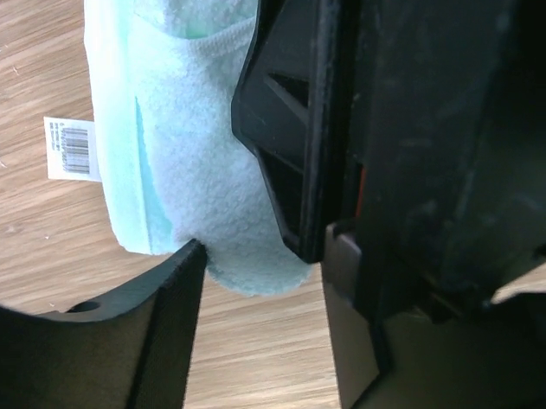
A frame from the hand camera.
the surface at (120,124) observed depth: 0.134 m
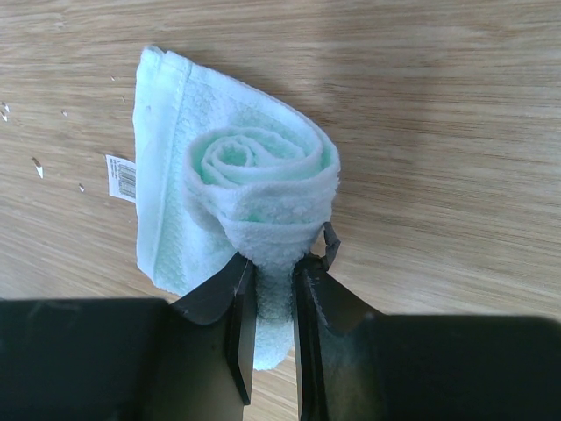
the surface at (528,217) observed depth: 0.116 m
